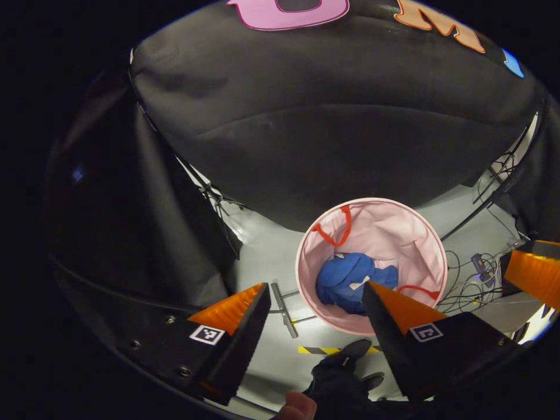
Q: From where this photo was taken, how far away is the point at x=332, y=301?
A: 0.57 metres
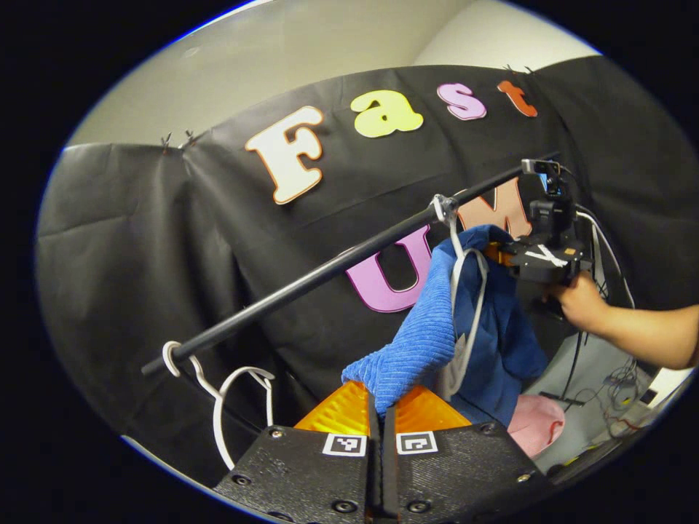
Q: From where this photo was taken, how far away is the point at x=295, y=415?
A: 0.56 metres
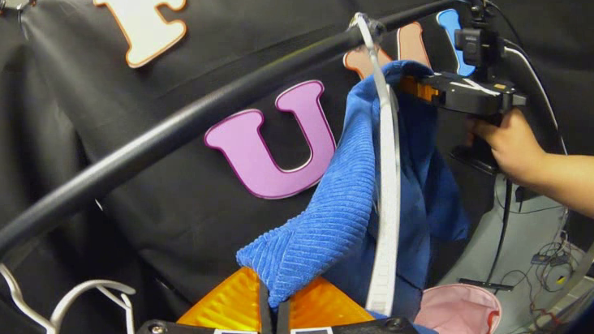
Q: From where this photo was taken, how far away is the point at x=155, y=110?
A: 0.48 metres
